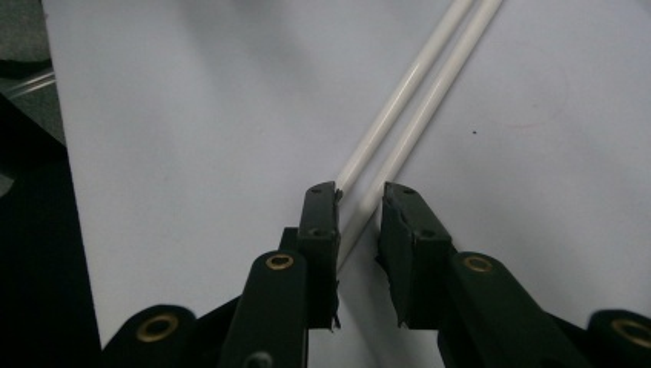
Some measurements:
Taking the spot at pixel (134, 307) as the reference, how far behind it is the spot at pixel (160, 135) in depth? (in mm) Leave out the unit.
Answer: 23
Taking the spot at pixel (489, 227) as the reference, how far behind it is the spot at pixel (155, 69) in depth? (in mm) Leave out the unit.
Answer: 38
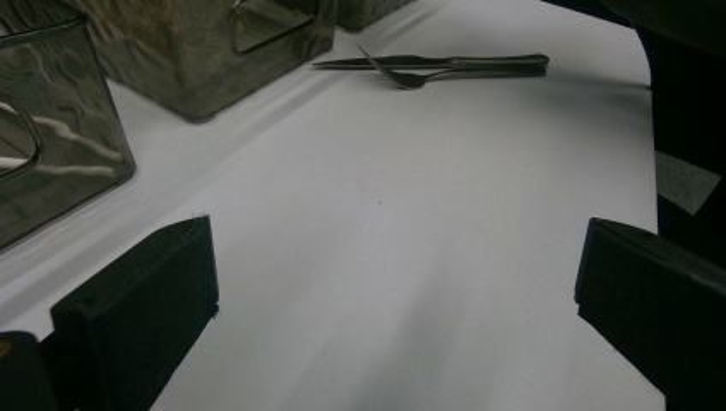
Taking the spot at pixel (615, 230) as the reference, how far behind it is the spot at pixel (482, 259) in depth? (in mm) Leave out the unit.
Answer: 109
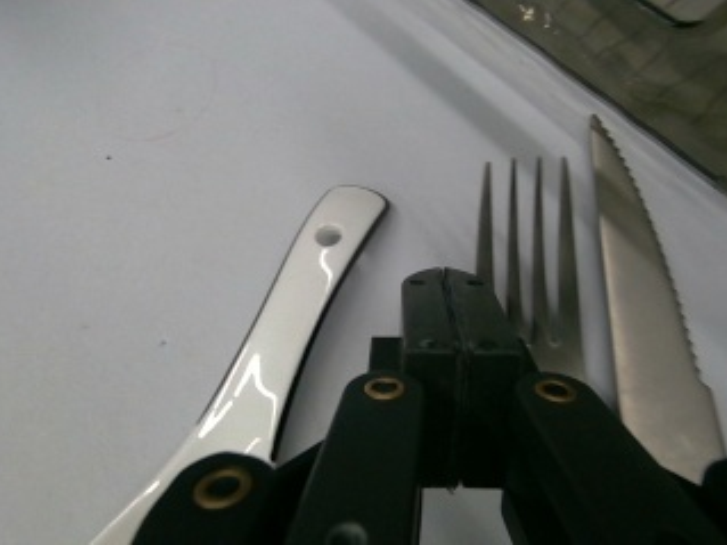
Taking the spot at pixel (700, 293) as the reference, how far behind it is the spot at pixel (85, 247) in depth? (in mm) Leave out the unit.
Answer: 32
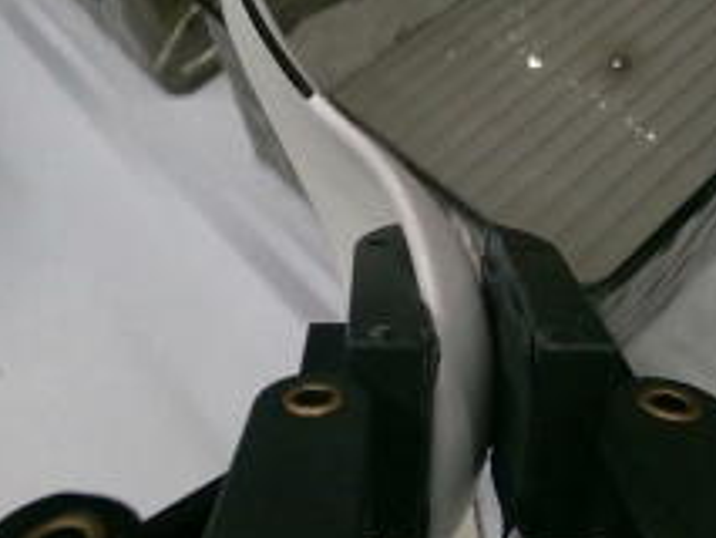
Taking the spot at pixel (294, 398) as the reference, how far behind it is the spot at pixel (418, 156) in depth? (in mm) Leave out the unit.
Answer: 199
